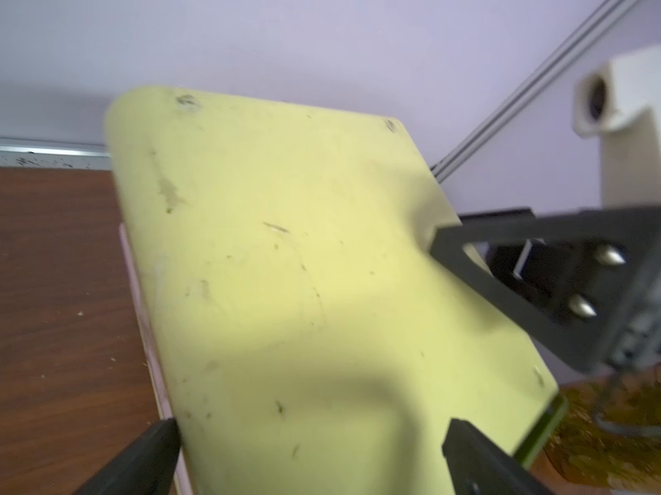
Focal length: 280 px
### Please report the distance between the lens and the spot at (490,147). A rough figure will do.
Looks like 66 cm.

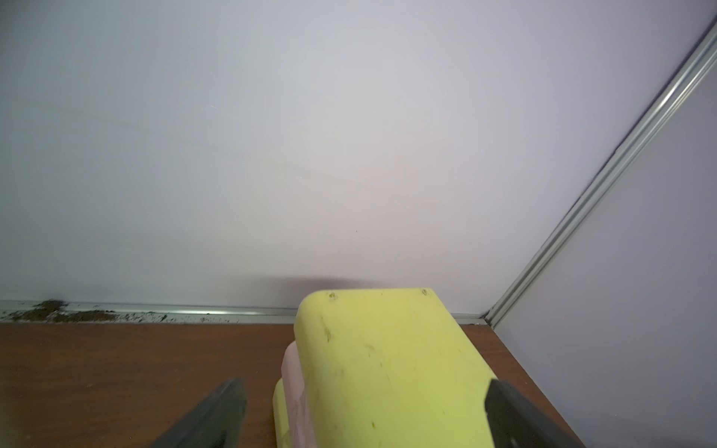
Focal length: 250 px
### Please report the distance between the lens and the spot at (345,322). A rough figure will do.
Looks like 25 cm.

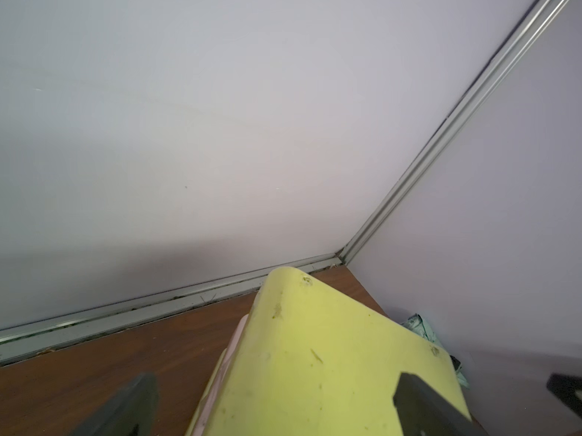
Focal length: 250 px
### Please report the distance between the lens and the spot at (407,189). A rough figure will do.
Looks like 64 cm.

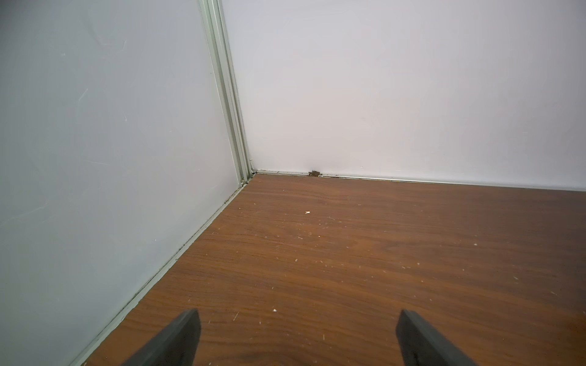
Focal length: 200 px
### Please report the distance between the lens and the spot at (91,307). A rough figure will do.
Looks like 24 cm.

